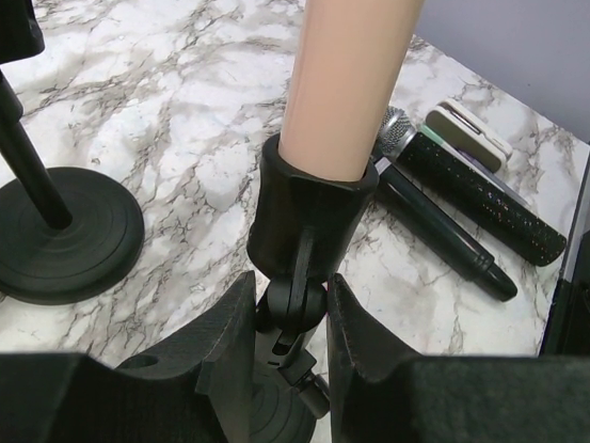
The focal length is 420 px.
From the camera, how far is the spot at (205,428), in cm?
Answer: 6.9 cm
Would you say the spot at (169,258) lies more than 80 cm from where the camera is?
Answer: nope
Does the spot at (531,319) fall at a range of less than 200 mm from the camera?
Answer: nope
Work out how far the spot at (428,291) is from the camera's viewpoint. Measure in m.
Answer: 0.374 m
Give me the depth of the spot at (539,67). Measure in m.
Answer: 0.565 m
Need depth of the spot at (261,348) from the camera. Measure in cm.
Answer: 15.0 cm
